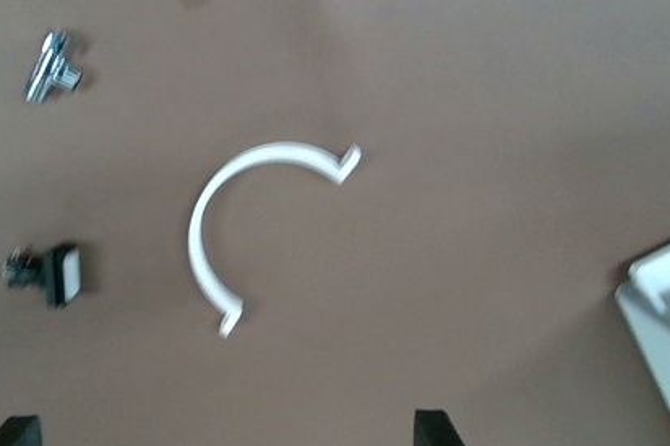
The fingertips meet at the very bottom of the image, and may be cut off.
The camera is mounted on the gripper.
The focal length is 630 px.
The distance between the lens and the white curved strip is 54.2 cm.
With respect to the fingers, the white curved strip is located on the right.
